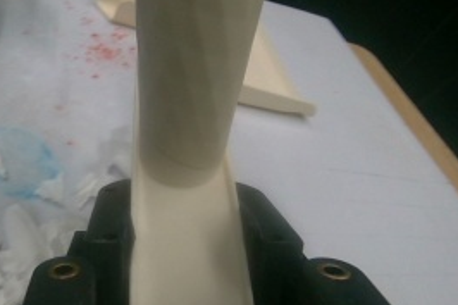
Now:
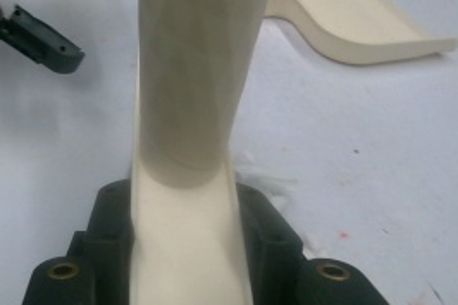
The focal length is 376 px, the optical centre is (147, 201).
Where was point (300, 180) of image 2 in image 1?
hidden
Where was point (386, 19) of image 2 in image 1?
[273, 75]
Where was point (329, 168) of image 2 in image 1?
hidden
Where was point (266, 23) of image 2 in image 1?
hidden
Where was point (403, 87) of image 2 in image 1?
[265, 130]
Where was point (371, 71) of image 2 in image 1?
[243, 109]
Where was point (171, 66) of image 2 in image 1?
moved
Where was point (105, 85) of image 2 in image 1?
out of view
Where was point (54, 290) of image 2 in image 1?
on the gripper
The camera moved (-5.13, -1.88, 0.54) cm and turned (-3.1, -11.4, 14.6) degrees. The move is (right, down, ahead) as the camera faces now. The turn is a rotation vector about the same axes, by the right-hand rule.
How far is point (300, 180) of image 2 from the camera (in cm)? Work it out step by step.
Same point in image 1: hidden, so can't triangulate
Estimated depth ≈ 21.0 cm
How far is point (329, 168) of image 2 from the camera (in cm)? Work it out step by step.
Same point in image 1: hidden, so can't triangulate
Estimated depth ≈ 21.5 cm
